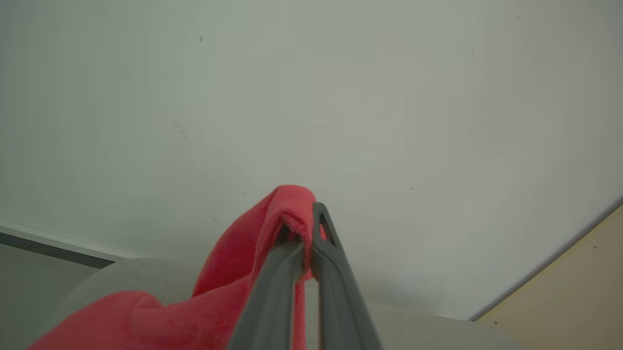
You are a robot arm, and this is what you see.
1. Can you tell how far pixel column 113, row 141 is from the camera? Roughly is fine.
0.42 m
2. Pixel column 338, row 52 or pixel column 457, row 258: which one is farther away from the camera?
pixel column 457, row 258
3. Q: distance between pixel column 457, row 258 and pixel column 575, row 210? Roughly is fine.
0.35 m
